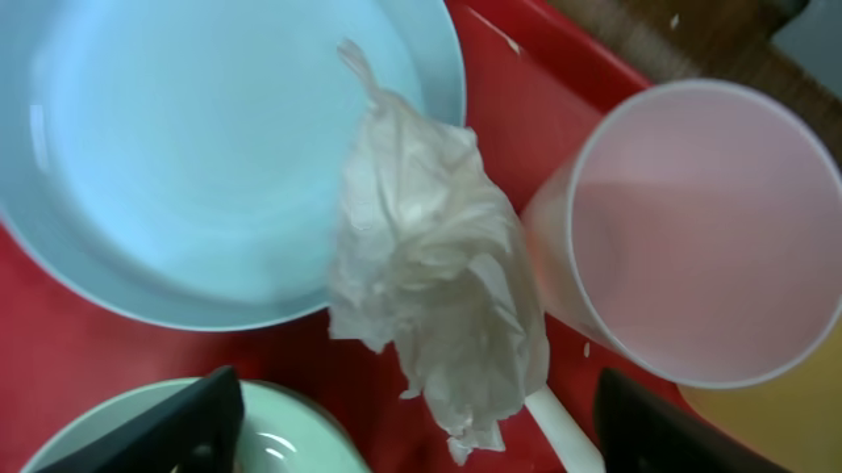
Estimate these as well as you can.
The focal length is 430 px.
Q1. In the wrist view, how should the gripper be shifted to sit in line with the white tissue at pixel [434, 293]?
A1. Right: 0.004 meters and up: 0.005 meters.

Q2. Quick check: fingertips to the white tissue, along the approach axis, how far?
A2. 0.031 meters.

